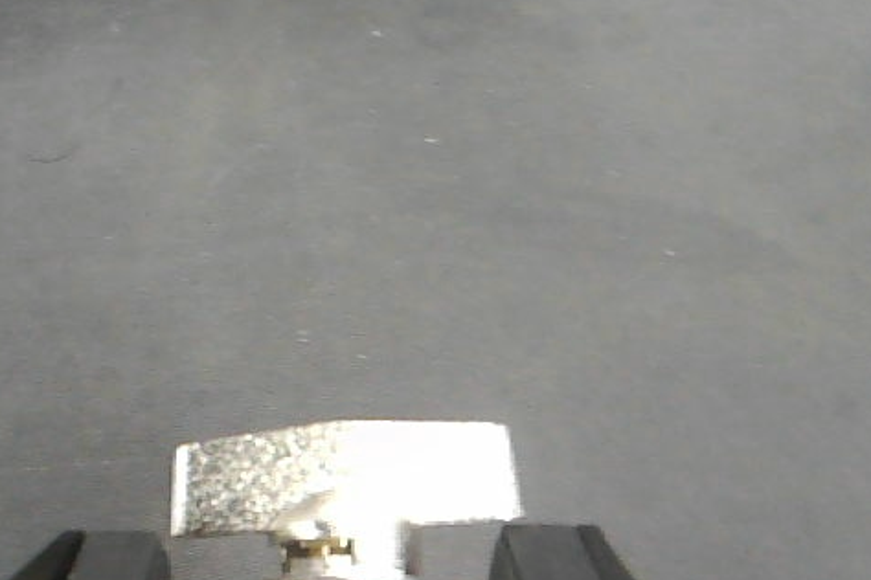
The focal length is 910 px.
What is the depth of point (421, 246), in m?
0.57
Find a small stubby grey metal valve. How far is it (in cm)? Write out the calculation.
Location: (333, 489)
Endpoints: (173, 495), (519, 495)
Span in the image = 519 − 173 = 346 px
Actual span ≈ 5.1 cm
Distance = focal length × actual span / span in the image = 910 × 5.1 / 346 = 13.4 cm
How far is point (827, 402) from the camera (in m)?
0.50
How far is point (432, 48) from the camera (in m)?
0.68
